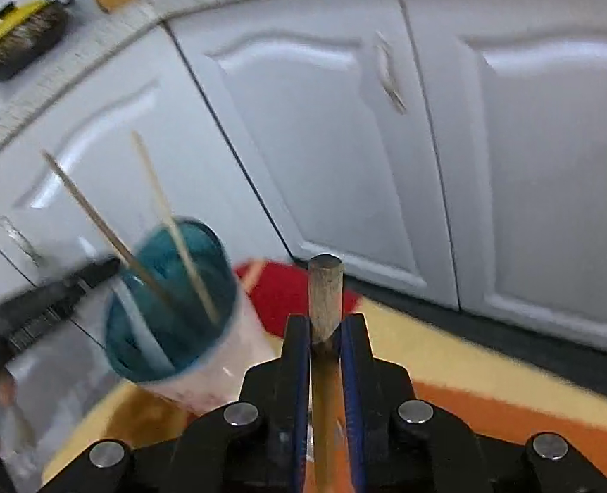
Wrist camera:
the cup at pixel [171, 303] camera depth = 34.8 cm.
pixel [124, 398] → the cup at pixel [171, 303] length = 15.4 cm.
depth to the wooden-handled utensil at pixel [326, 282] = 11.1 cm.
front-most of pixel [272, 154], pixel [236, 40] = Pixel [236, 40].
